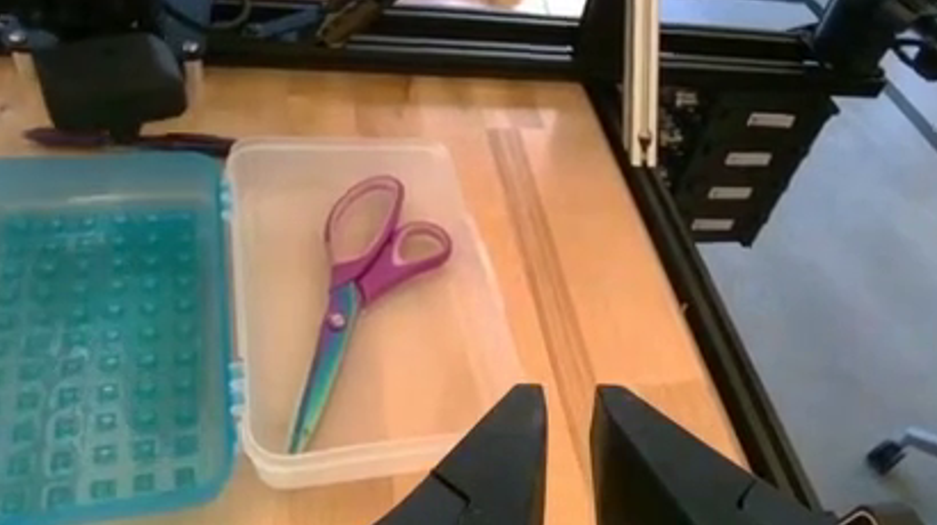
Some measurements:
To narrow the gap between the purple-handled scissors and the blue lid by nudging only the blue lid, which side of the blue lid do you touch, right or left, in the camera's view?
left

For someone behind the camera facing the same way, is the blue lid on their right-hand side?
no

Which direction in the picture, right or left, would the purple-handled scissors travel if it were pushed directly away from the gripper?
left

